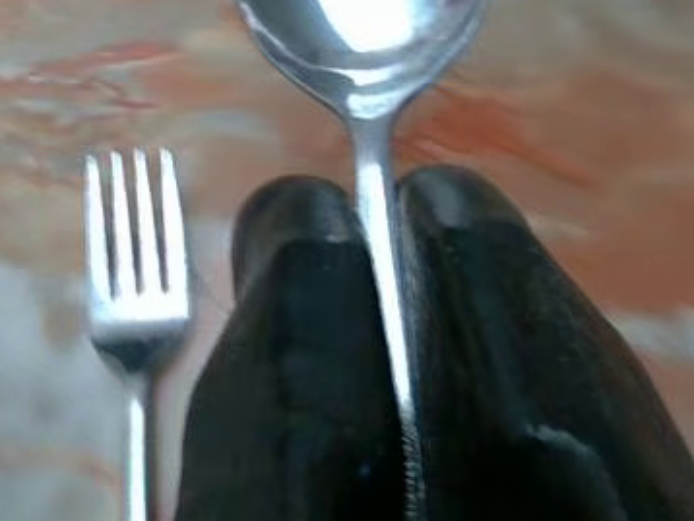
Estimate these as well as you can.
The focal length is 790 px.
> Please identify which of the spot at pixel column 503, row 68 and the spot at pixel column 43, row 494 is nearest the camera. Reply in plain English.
The spot at pixel column 43, row 494 is closer.
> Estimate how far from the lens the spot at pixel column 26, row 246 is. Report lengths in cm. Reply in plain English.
It's 18.8cm away.
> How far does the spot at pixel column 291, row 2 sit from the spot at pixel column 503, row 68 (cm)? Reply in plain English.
Straight line: 13.5cm.
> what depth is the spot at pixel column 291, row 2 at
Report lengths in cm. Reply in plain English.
Roughly 11.7cm from the viewpoint.
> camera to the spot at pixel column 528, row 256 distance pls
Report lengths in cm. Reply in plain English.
Approximately 7.8cm.
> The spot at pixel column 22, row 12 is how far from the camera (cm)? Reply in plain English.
Roughly 24.6cm from the viewpoint.
